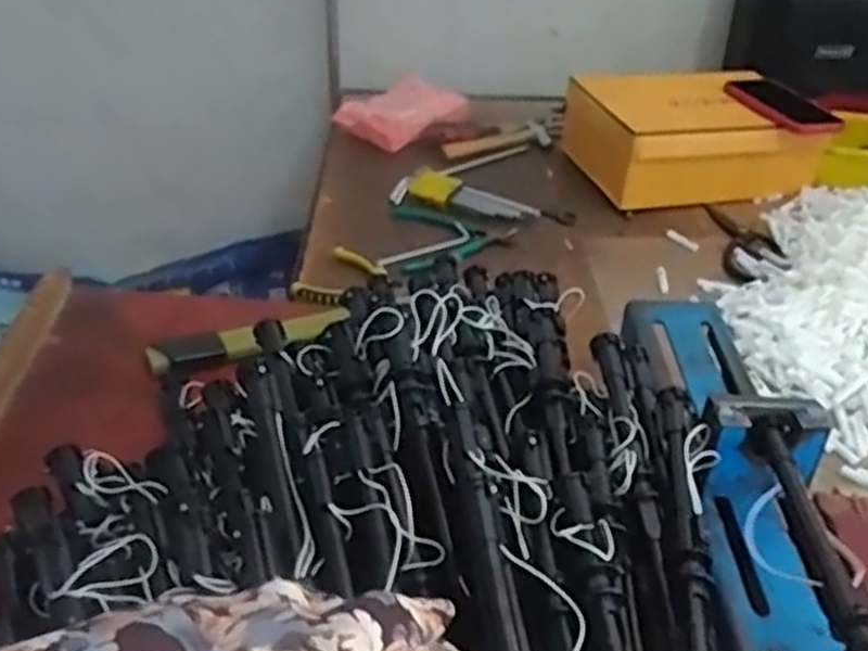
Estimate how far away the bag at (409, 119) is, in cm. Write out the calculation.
Opposite edges: (349, 133), (464, 96)
Physical size ≈ 15.9 cm
Apparent size = √((464 − 349)² + (133 − 96)²) = 121 px
Focal length ≈ 860 px
Depth = focal length × physical size ÷ apparent size = 860 × 15.9 ÷ 121 = 113.0 cm
